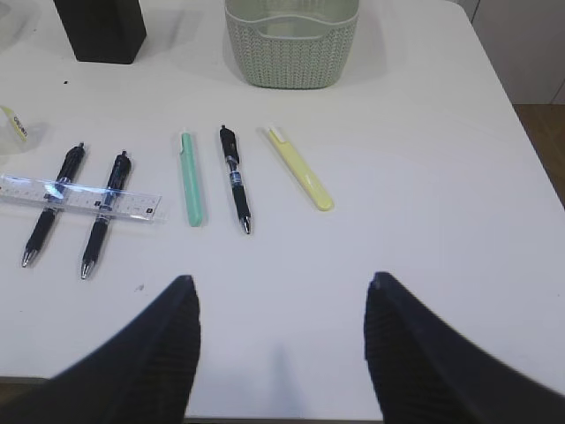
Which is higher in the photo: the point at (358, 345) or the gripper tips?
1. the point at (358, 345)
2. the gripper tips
2.

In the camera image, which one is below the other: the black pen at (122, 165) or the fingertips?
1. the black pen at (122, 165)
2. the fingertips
2.

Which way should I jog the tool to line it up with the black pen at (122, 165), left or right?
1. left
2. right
1.

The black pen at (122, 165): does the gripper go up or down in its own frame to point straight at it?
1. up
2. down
2.

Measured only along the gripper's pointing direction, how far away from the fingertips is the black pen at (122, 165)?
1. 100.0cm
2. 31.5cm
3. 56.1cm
2.

